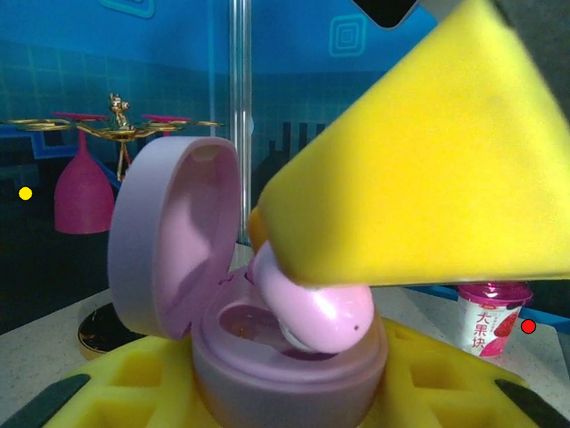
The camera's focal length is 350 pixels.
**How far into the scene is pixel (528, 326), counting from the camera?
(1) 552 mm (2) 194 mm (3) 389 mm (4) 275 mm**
(1)

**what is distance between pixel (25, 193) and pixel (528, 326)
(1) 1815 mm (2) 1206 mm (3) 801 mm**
(3)

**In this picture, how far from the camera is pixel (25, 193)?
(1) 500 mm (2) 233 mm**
(1)

